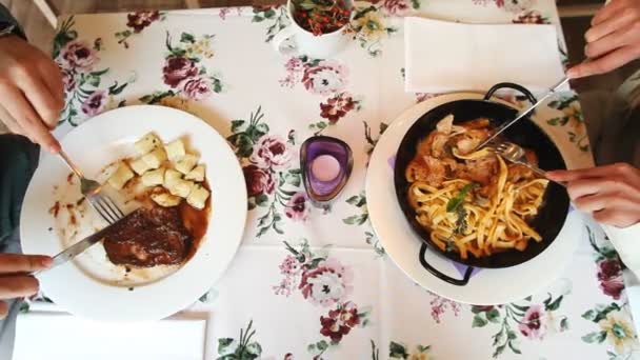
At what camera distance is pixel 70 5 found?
1.91m

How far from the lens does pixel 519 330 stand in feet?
2.88

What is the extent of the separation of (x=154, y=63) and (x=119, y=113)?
14 centimetres

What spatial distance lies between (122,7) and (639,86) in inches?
69.0

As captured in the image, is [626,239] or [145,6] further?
[145,6]

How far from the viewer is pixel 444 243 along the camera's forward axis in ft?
2.89

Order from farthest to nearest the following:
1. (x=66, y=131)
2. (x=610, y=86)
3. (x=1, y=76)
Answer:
(x=610, y=86) > (x=66, y=131) > (x=1, y=76)

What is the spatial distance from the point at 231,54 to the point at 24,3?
1251 mm

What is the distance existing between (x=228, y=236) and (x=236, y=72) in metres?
0.36

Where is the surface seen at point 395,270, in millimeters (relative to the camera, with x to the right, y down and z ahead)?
(137, 164, 918)

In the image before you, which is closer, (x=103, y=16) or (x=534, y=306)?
(x=534, y=306)

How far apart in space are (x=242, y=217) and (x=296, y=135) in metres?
0.20

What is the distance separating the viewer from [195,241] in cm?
91

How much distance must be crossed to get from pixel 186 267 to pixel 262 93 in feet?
1.26

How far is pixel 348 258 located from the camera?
93 cm

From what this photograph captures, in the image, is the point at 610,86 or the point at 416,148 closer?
the point at 416,148

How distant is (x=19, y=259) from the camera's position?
763 mm

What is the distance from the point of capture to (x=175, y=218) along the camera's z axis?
921mm

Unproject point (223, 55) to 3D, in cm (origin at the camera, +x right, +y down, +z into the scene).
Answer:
(-20, -26, 106)

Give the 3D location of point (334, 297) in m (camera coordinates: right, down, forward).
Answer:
(0.03, 0.21, 0.90)

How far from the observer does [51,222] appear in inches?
36.1

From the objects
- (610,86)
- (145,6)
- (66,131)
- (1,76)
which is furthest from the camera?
(145,6)

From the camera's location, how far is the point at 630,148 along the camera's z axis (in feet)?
3.59
